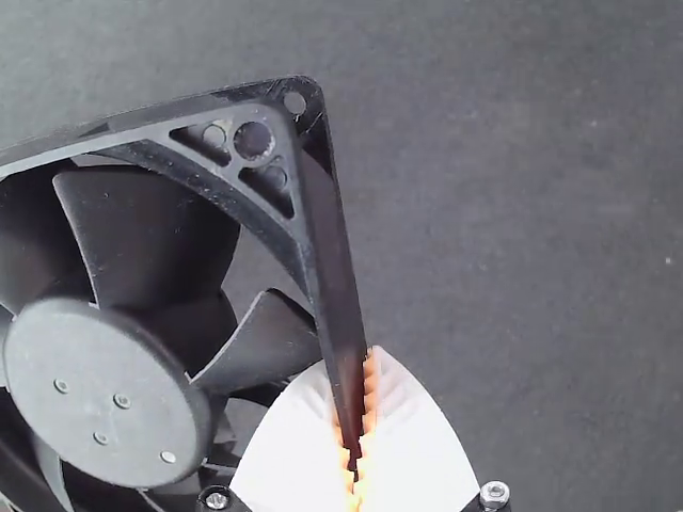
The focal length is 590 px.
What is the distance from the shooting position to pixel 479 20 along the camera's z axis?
270 millimetres

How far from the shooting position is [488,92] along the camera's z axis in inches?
10.81

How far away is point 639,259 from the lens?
0.874ft

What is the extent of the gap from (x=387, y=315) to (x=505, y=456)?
10.2 centimetres

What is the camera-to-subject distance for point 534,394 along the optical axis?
289 millimetres

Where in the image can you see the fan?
(139,352)

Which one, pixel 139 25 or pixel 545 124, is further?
pixel 139 25

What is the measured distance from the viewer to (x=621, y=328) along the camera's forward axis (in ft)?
0.896

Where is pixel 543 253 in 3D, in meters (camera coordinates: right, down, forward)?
(0.096, -0.008, 0.279)

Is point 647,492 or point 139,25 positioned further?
point 139,25

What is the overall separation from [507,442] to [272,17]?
265 millimetres

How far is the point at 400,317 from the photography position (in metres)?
0.299

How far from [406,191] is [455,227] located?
0.030m

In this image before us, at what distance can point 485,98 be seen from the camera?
10.85 inches

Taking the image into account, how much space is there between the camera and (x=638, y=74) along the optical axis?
25.3 centimetres

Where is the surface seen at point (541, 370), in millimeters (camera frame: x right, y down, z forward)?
(99, 53, 287)

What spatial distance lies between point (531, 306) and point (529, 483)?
0.336 ft
